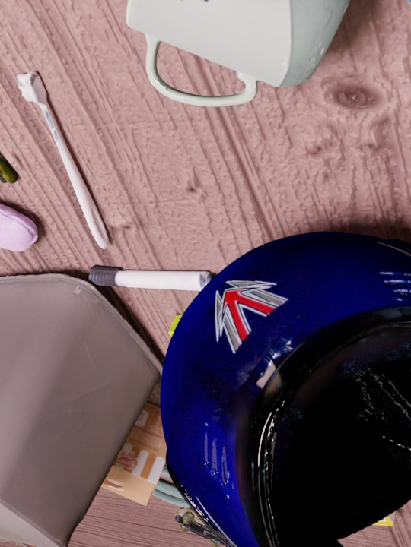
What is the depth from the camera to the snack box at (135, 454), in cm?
84.6
